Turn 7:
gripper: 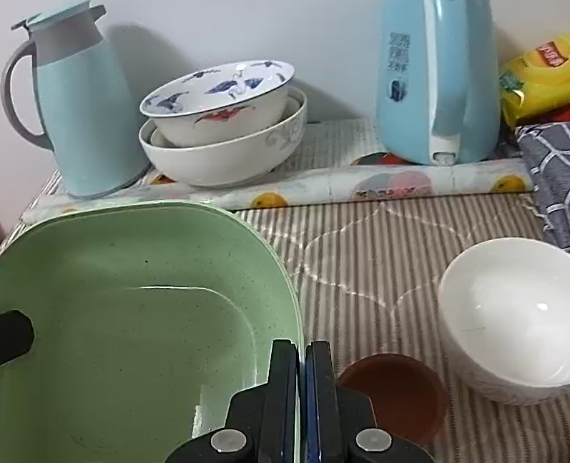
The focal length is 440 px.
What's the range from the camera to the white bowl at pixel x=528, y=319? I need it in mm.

Its depth is about 280 millimeters.

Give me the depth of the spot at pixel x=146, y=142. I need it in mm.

Roughly 473 millimeters from the viewpoint.

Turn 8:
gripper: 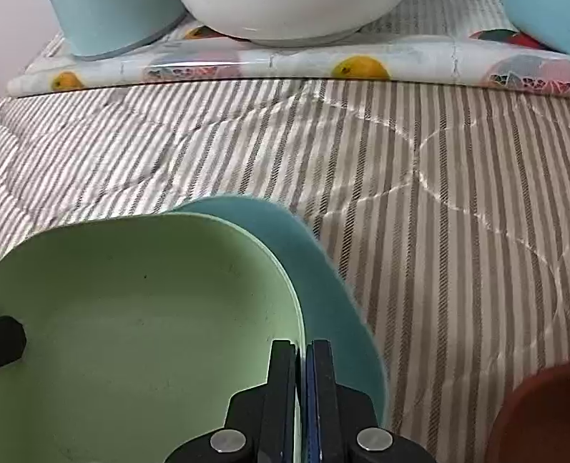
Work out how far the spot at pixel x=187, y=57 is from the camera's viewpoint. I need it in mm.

That's 306 millimeters.

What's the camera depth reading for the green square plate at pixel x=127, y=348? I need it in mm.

It's 163 millimeters away.

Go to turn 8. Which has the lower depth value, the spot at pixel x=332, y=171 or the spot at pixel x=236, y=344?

The spot at pixel x=236, y=344, I think.

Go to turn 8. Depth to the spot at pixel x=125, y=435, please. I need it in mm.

It's about 154 millimeters away.

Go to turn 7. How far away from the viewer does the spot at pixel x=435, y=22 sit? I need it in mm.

Close to 333 millimeters.

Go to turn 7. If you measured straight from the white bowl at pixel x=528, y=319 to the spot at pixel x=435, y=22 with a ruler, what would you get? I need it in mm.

Roughly 254 millimeters.

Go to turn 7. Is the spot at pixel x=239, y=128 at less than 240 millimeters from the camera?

nope

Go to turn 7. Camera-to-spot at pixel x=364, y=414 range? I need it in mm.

It's roughly 87 millimeters from the lens.

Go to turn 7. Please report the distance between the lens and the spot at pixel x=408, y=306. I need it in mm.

It's 336 millimeters away.

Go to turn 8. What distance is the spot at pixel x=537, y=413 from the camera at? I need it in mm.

135 millimeters or so.

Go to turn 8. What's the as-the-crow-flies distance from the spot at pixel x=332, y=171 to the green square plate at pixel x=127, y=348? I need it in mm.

My estimate is 146 millimeters.

